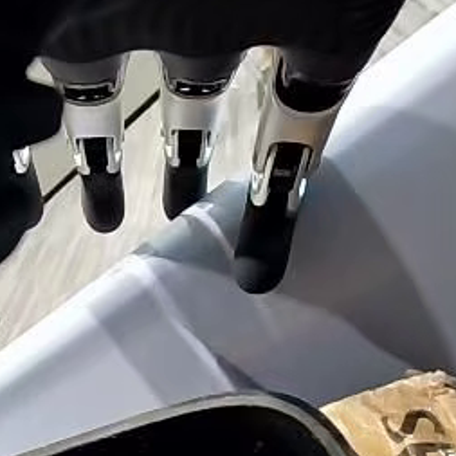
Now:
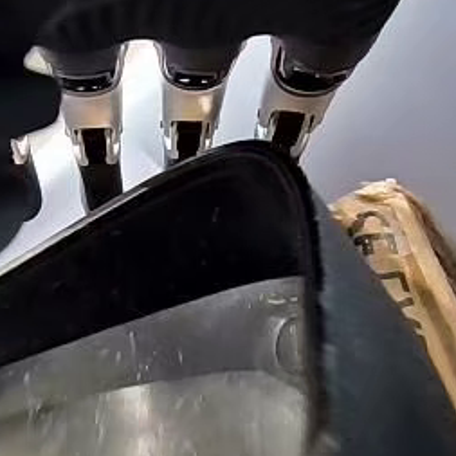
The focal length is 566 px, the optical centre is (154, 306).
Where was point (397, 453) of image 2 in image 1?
on the gripper
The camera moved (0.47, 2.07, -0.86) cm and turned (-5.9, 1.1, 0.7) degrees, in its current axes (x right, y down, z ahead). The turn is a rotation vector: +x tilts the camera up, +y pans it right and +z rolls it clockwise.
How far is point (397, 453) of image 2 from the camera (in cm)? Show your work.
Same point in image 1: it moves with the camera, so can't triangulate
Estimated depth ≈ 5.7 cm
